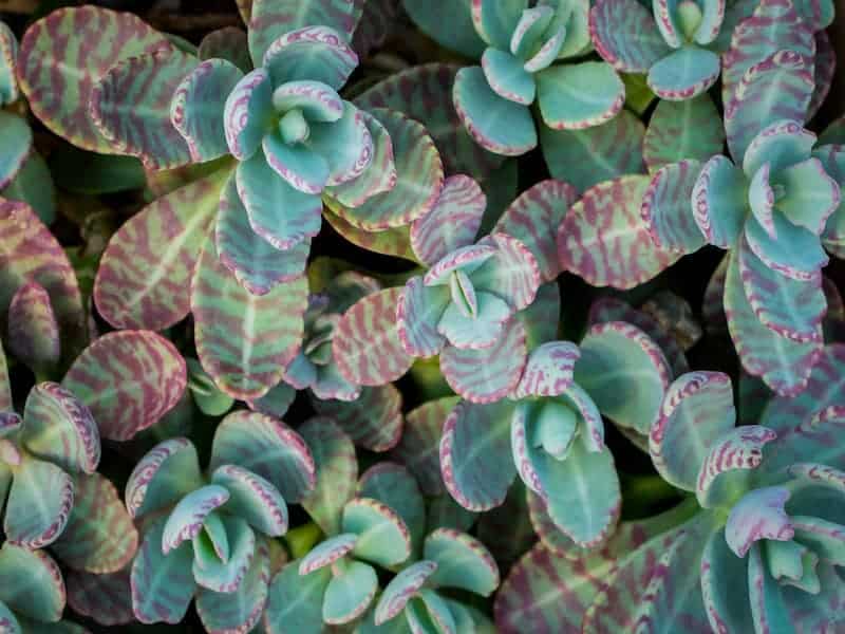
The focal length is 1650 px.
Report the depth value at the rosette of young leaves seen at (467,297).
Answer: Approx. 57.6 centimeters.
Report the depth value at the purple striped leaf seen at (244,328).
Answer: Approx. 58.8 centimeters.
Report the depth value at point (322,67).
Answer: Approx. 56.9 centimeters.
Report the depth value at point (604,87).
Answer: Approx. 60.2 centimeters.
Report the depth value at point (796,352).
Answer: Approx. 59.7 centimeters.
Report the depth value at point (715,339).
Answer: Approx. 64.3 centimeters.
